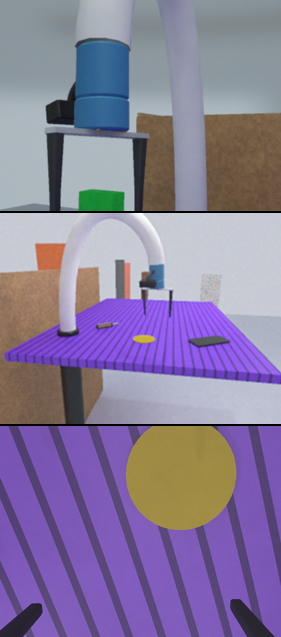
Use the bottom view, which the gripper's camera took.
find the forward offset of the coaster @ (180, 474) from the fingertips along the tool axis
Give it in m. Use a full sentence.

Moving straight along its axis, the tool tip reaches the level of the coaster @ (180, 474) after 0.076m.

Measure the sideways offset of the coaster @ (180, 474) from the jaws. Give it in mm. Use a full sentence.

Measured sideways from the fingers, the position of the coaster @ (180, 474) is 31mm right.

